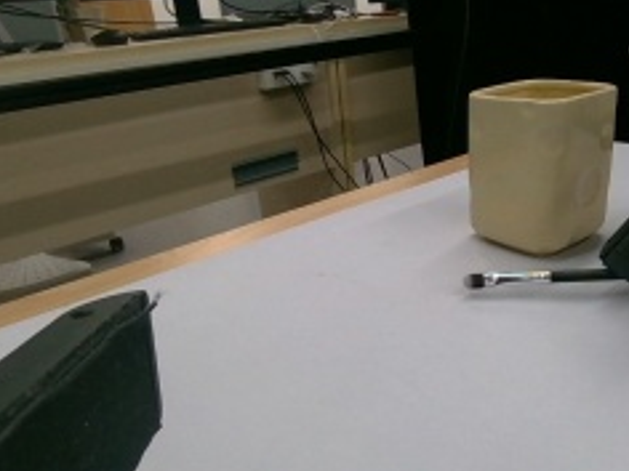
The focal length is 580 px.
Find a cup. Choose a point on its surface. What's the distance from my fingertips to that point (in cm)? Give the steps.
Where the fingertips would meet: pixel (418, 315), depth ≈ 11.4 cm
Cup: pixel (542, 121), depth ≈ 36.4 cm
Forward = object depth - fingertip depth = 36.4 - 11.4 = 25.0 cm
Right of the fingertips ≈ 10.0 cm
Down from the fingertips ≈ -10.6 cm
Total distance = sqrt(forward^2 + right^2 + down^2) = sqrt(25.0^2 + 10.0^2 + (-10.6)^2) = 28.9 cm
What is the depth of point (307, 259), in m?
0.444
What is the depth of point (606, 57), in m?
1.198
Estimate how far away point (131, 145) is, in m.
1.416
